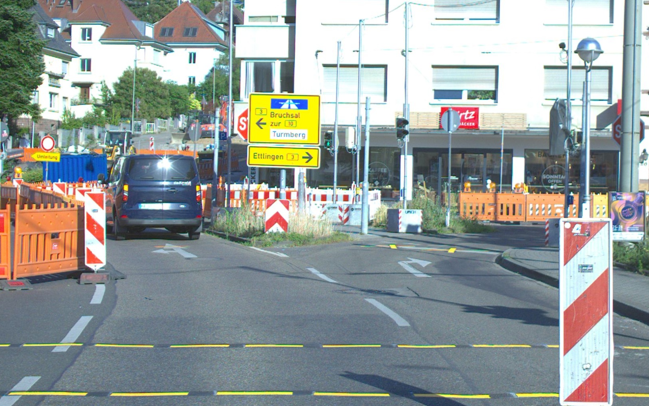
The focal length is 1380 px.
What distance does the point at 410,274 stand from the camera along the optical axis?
70.6 ft

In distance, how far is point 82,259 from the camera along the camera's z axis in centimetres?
1988

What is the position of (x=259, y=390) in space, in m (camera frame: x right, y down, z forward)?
(-0.45, 1.31, 9.74)

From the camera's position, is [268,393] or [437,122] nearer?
[268,393]

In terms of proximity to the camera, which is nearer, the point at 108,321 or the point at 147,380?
the point at 147,380

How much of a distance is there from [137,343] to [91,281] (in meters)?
6.96

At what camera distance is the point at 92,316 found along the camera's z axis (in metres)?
14.7

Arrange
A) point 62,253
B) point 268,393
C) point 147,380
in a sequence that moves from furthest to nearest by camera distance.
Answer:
point 62,253 → point 147,380 → point 268,393

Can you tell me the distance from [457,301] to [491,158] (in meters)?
40.1

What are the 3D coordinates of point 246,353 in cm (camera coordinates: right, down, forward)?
(-67, 128, 1190)

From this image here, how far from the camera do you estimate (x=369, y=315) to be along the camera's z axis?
1494 cm

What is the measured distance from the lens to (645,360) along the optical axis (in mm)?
11642

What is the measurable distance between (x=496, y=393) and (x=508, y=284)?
998cm

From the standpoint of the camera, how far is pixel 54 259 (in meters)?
19.1

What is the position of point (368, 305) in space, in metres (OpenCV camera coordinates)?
(0.51, 1.18, 15.94)

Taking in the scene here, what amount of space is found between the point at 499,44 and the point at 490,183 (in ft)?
18.5

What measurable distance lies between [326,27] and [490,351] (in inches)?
1641

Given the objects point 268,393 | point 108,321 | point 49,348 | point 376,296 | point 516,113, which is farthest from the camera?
point 516,113

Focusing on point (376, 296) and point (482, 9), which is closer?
point (376, 296)

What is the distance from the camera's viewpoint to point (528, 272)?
2262cm

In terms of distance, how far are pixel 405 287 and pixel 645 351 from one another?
6.96 metres

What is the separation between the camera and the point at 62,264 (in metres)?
19.3

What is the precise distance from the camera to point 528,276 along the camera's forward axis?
21.7 m
